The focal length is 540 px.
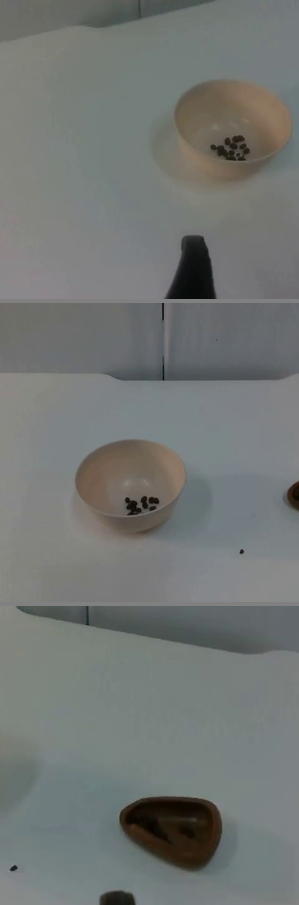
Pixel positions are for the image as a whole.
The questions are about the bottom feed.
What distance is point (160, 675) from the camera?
72.6 cm

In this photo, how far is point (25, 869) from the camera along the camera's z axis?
1.585 ft

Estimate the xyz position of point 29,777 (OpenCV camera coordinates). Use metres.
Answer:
(-0.127, 0.024, 0.570)

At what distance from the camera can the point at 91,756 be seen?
1.970 feet

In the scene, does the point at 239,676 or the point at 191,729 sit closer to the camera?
the point at 191,729

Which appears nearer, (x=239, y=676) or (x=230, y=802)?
(x=230, y=802)

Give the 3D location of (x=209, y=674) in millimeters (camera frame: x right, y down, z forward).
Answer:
(77, -106, 732)

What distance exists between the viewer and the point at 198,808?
0.53 m

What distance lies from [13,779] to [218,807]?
21.5 centimetres

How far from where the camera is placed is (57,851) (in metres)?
0.50

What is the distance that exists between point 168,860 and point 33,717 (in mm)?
256

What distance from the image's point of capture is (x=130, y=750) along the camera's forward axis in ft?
2.01

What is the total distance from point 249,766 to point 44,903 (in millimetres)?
272

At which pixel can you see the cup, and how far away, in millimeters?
(171, 829), 525 millimeters

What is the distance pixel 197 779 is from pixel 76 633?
1.085ft

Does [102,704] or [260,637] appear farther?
[260,637]

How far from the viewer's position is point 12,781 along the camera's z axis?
22.23 inches

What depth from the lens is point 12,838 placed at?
50.8 centimetres
